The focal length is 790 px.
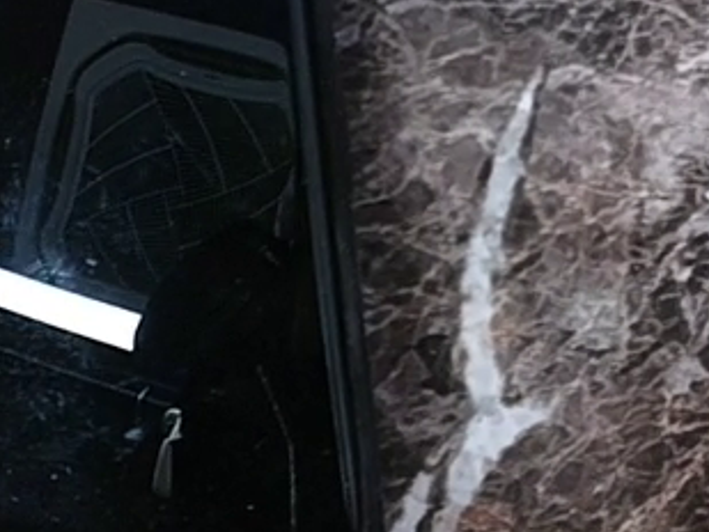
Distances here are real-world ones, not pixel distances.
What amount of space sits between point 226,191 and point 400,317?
3.0cm

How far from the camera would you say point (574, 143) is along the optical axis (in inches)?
3.97

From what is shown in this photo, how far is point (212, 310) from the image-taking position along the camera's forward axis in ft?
0.301

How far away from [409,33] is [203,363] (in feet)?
0.164

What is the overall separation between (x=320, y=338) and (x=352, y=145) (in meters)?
0.027

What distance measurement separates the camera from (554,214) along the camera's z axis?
10.2 cm

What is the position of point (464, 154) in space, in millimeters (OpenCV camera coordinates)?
(14, -15, 102)

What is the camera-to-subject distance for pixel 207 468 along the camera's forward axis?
9.4 centimetres

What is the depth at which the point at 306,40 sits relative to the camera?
0.282 feet

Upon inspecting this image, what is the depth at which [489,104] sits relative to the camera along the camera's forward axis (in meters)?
0.101

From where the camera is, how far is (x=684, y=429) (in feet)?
0.341

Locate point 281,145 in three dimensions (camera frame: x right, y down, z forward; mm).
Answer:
(-8, -14, 88)

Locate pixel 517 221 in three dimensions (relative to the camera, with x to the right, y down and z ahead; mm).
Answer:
(21, -6, 102)

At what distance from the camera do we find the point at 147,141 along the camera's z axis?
8.9cm

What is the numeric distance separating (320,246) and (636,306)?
0.045 m

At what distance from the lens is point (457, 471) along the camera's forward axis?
10.6 centimetres
